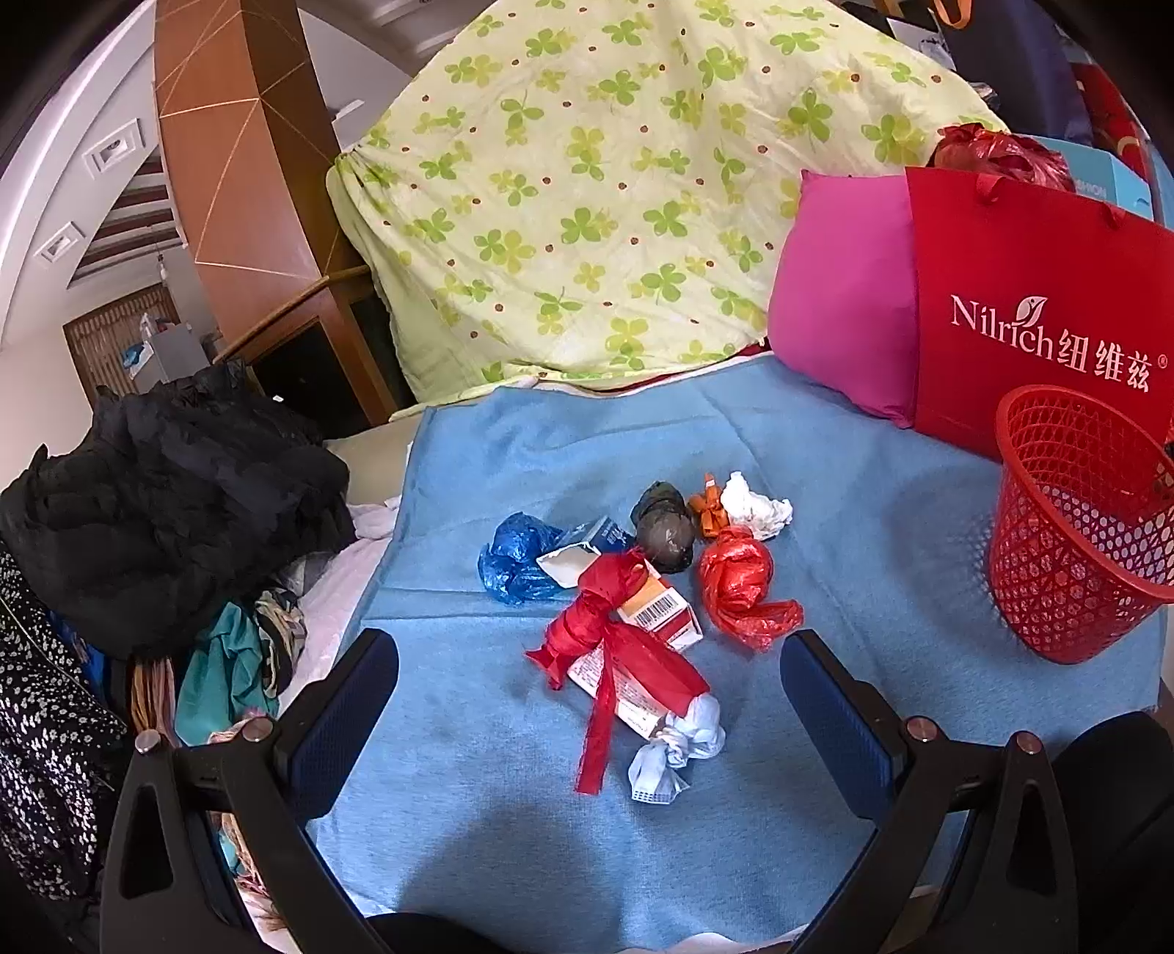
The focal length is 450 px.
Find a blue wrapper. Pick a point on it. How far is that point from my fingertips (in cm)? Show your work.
Where the fingertips would meet: at (584, 620), depth ≈ 13.1 cm
Blue wrapper: at (511, 577), depth ≈ 43.2 cm
Forward = object depth - fingertip depth = 43.2 - 13.1 = 30.1 cm
Right of the fingertips ≈ -7.2 cm
Down from the fingertips ≈ 3.8 cm
Total distance = √(forward² + right² + down²) = √(30.1² + (-7.2)² + 3.8²) = 31.2 cm
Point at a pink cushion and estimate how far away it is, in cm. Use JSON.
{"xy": [841, 323], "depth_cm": 49.2}
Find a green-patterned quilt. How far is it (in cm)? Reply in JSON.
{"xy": [572, 200], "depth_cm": 87.0}
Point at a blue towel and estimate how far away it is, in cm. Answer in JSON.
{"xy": [458, 816], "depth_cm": 27.6}
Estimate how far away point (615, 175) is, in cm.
83.6
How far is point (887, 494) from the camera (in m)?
0.391
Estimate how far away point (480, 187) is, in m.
0.850
